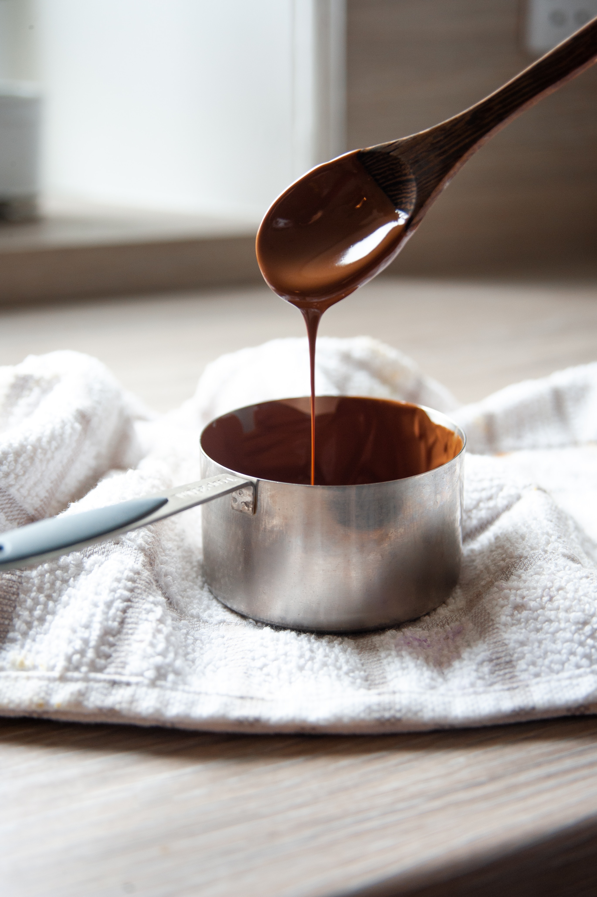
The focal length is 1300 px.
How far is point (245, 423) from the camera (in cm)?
46.6
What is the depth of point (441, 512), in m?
0.394
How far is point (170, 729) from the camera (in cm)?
36.5
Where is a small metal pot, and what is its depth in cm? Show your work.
Location: (335, 545)
Endpoints: (204, 553), (461, 538)
Size in the image = √((461 − 204)² + (553 − 538)²) = 257 px
Physical size ≈ 7.6 cm
Depth = focal length × physical size / size in the image = 1300 × 7.6 / 257 = 38.4 cm
